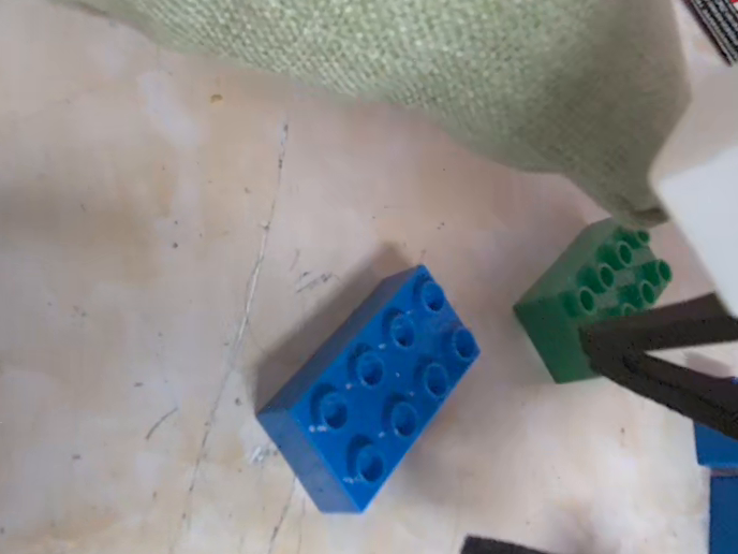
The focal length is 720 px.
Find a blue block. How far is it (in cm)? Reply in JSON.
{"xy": [345, 416], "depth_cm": 18.8}
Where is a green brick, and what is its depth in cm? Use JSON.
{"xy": [603, 281], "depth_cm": 26.2}
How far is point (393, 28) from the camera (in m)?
0.14
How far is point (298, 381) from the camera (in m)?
0.20
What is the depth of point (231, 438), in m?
0.19
